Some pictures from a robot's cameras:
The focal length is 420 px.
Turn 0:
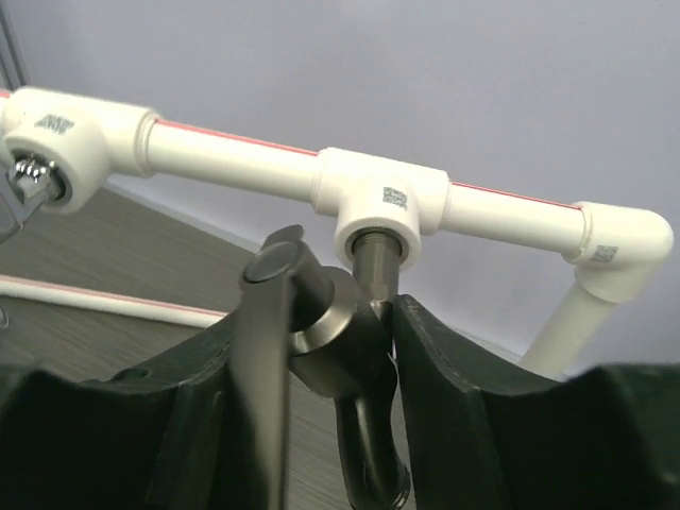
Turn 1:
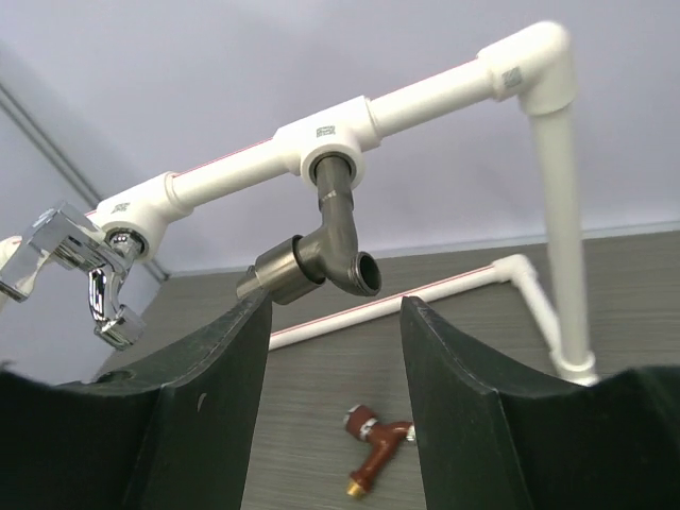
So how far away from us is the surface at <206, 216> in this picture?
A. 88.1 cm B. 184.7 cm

A

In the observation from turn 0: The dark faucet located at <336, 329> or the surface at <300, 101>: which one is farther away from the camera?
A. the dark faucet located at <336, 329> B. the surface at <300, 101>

B

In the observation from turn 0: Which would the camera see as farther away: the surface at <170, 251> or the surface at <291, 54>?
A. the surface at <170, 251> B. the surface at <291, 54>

A

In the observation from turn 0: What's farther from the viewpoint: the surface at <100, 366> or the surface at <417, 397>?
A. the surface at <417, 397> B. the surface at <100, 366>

B

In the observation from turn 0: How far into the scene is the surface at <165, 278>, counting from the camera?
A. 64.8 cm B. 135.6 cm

A

